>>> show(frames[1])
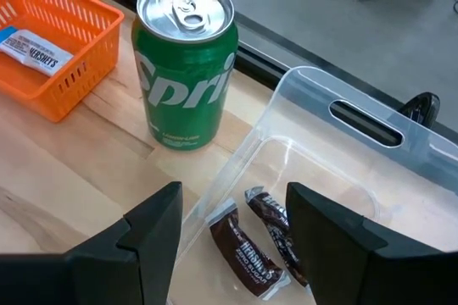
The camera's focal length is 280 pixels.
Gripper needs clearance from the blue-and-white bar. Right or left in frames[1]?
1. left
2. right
2.
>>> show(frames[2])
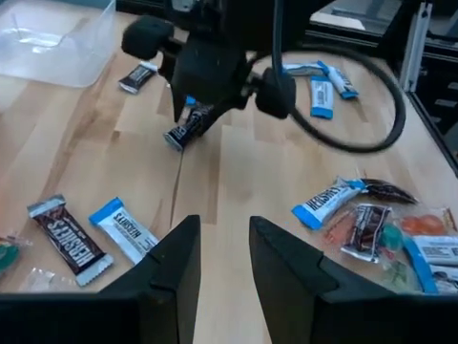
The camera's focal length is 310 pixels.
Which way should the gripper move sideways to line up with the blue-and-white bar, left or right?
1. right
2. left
2.
